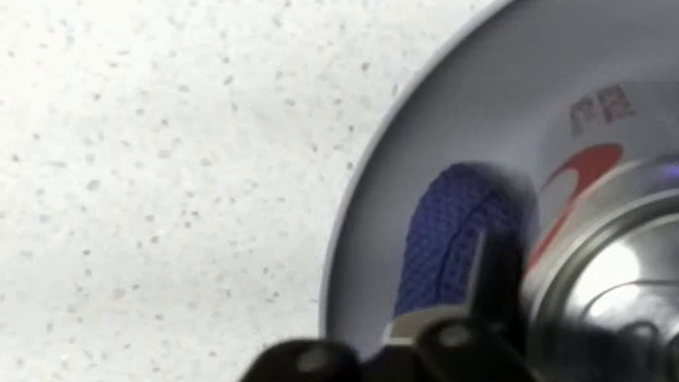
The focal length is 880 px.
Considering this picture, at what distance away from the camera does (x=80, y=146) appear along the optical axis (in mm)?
292

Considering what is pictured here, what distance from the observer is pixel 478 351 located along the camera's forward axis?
0.382ft

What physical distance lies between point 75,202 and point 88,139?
0.86 inches

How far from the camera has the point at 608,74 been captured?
0.242 m

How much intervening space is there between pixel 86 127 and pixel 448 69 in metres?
0.116

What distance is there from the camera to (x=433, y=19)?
0.835 ft

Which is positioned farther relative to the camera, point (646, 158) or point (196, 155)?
point (196, 155)

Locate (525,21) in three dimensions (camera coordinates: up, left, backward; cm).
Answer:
(4.7, -5.1, -23.6)

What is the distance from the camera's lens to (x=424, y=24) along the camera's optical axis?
0.256m

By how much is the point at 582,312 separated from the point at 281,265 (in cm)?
16.5

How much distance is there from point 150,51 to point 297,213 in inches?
2.54

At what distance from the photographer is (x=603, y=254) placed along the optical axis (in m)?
0.134

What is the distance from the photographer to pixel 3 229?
30.7 centimetres

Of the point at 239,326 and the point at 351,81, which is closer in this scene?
the point at 351,81

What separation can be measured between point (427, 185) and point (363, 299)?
4.1 cm

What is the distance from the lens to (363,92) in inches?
10.49

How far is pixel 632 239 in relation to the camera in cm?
13.2

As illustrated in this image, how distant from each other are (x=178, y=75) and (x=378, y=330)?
3.86 inches

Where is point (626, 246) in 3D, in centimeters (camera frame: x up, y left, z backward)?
(-0.9, -4.4, -13.3)

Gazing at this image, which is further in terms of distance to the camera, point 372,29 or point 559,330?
point 372,29

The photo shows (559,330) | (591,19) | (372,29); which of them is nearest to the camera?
(559,330)

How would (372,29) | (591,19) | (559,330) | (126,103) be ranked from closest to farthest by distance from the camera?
1. (559,330)
2. (591,19)
3. (372,29)
4. (126,103)

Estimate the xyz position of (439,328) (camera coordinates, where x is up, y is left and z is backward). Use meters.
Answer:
(-0.019, -0.014, -0.125)
